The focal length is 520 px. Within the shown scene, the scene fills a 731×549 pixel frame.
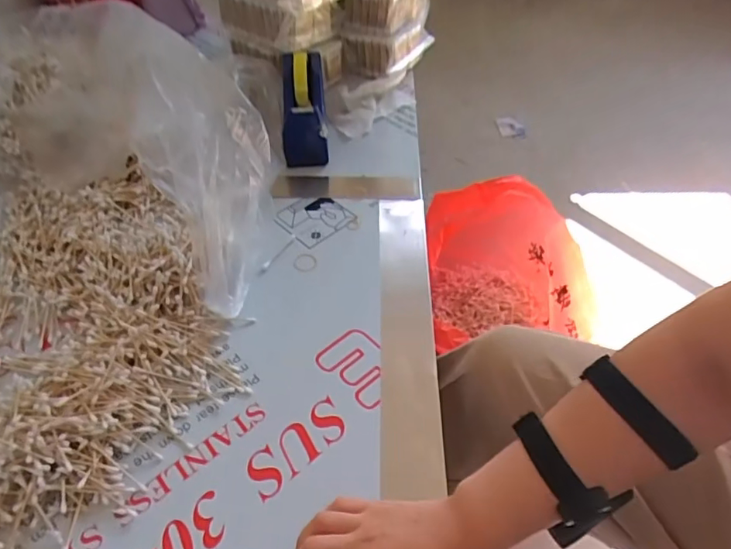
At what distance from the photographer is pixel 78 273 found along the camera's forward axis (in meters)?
0.647

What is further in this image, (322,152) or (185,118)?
(322,152)

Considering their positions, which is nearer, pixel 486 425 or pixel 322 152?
pixel 486 425

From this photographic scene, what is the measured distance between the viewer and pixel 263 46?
0.992m

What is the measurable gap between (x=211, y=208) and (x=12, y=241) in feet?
1.113

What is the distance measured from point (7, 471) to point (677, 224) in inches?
65.42

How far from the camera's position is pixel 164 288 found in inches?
23.74

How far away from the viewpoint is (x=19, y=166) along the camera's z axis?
766 mm

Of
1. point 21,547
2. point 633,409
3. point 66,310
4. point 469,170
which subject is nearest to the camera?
point 633,409

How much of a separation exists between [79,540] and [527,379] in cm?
45.7

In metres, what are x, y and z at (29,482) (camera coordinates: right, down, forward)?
(-0.309, 0.192, 0.460)

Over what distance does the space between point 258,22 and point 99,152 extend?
44.7cm

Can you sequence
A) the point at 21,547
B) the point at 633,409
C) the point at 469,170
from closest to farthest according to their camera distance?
the point at 633,409
the point at 21,547
the point at 469,170

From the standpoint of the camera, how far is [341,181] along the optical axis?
0.839m

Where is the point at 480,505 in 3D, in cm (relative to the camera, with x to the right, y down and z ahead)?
(8.6, 17.3, 39.3)

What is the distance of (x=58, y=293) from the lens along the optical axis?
2.084 feet

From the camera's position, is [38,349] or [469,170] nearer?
[38,349]

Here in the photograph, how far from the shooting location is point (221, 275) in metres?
0.605

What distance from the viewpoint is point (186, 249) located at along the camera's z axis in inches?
24.71

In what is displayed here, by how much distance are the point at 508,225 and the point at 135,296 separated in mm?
704

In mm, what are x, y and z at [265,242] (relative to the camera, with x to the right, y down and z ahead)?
(-134, -42, 687)

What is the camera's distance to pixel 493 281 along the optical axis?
1047mm

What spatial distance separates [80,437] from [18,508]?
76 mm
